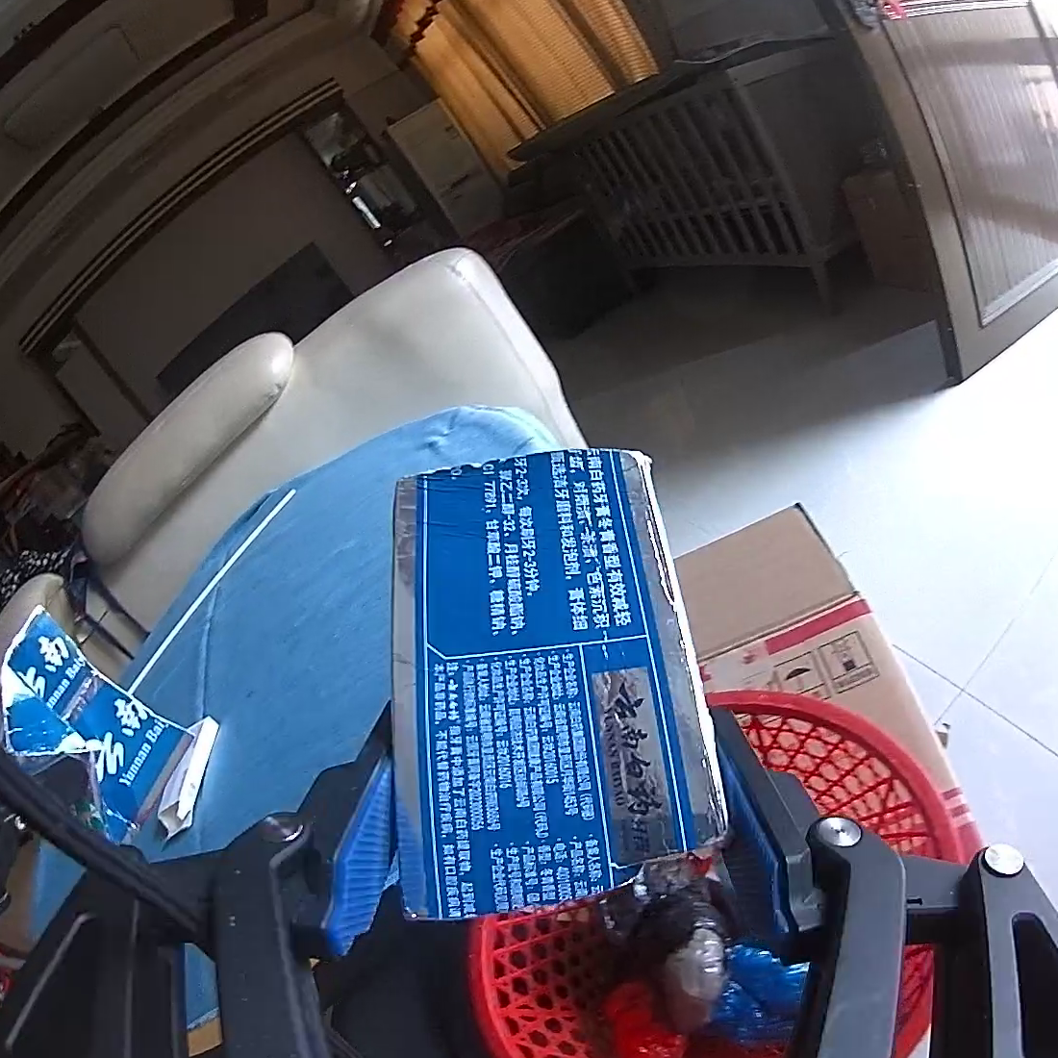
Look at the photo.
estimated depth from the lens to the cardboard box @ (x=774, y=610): 48 cm
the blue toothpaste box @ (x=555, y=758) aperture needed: 5 cm
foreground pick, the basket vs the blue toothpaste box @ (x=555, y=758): The blue toothpaste box
